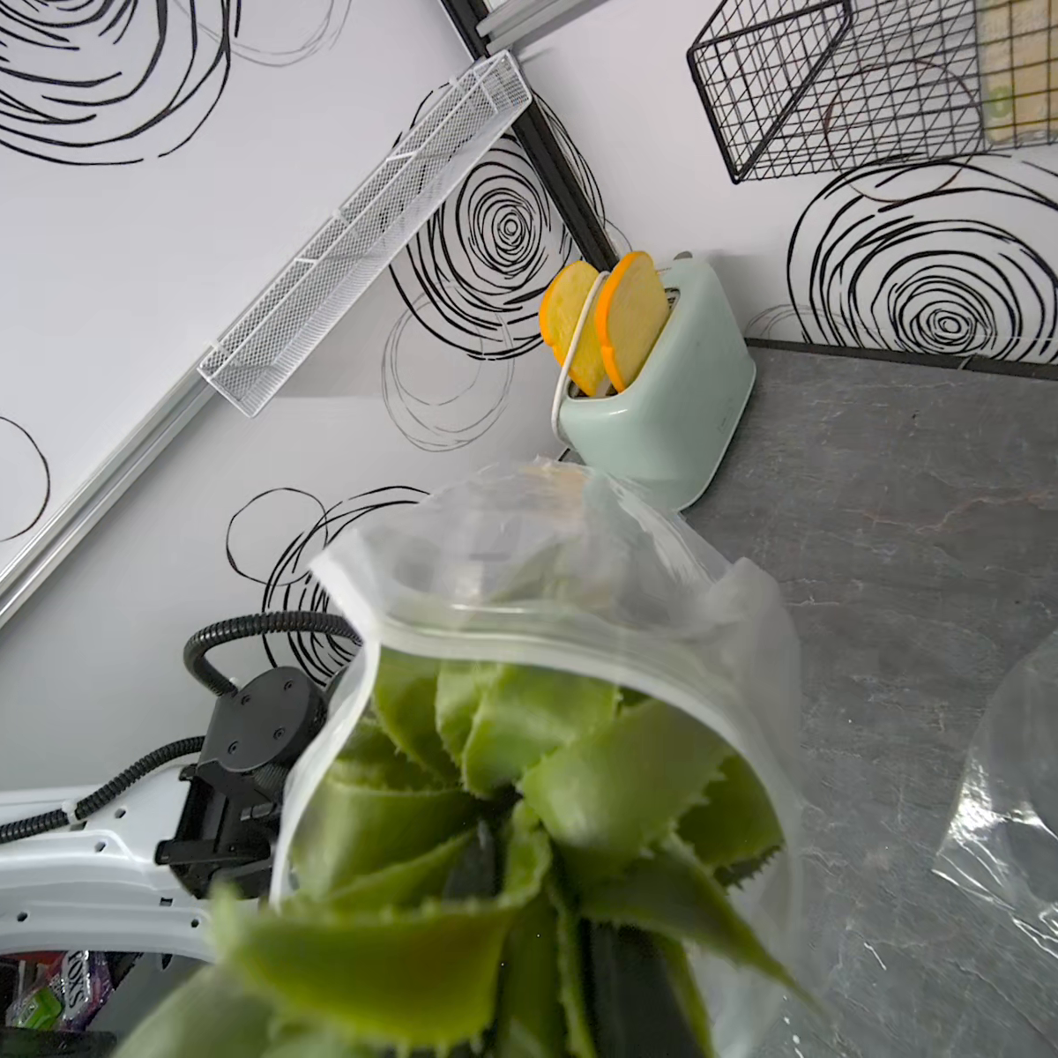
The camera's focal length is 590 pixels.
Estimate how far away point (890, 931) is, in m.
0.376
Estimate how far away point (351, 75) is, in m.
0.634
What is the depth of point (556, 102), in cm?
71.0
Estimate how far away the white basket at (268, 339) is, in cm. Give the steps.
Physical size ≈ 45.6 cm
Edge pixels: (221, 393), (516, 66)
Size in the image = √((516 − 221)² + (393 − 66)²) = 440 px
Depth = focal length × physical size ÷ size in the image = 590 × 45.6 ÷ 440 = 61.1 cm
